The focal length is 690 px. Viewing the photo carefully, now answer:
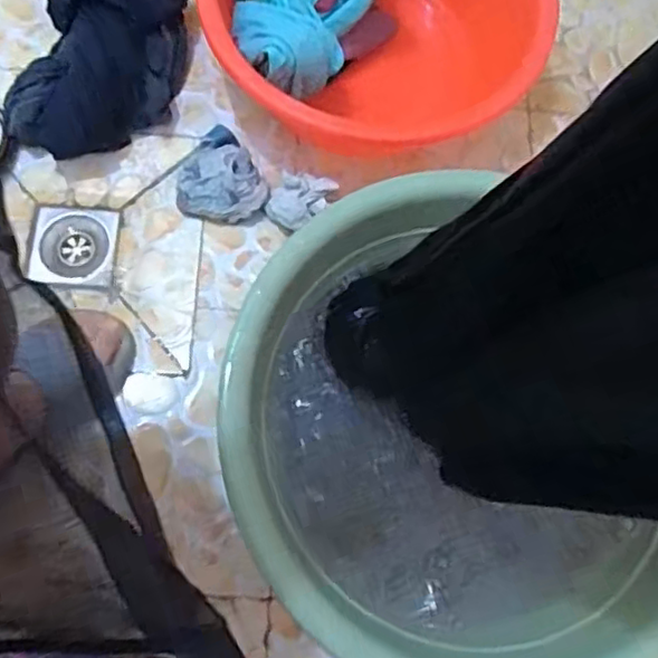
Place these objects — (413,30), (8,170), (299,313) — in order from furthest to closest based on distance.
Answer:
(413,30), (8,170), (299,313)

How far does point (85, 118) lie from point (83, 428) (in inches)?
18.06

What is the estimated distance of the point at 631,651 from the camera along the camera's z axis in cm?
55.7

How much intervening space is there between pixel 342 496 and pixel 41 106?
509mm

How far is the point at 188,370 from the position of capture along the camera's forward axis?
743mm

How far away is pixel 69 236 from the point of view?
0.77 m

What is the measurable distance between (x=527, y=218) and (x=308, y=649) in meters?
0.49

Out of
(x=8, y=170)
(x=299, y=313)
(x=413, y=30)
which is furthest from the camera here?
(x=413, y=30)

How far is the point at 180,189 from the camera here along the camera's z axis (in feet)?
2.48

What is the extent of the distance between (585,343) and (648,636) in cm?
28.4

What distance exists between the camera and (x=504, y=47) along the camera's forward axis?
76.7 cm

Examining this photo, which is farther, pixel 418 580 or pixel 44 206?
pixel 44 206

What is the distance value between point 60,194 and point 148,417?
279 mm

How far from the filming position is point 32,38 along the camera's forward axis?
0.79 metres

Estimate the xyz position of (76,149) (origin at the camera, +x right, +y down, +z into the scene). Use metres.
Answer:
(-0.294, -0.209, 0.766)

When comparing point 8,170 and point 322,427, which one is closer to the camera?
point 322,427

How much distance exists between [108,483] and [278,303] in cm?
28.4

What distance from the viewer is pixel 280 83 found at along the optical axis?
0.71 m

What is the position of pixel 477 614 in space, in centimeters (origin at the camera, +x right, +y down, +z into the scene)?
(12.9, 25.1, 64.0)

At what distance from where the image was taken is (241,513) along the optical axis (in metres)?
0.61

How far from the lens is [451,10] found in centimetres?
84.2

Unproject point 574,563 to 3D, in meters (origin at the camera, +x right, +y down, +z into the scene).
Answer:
(0.224, 0.214, 0.668)
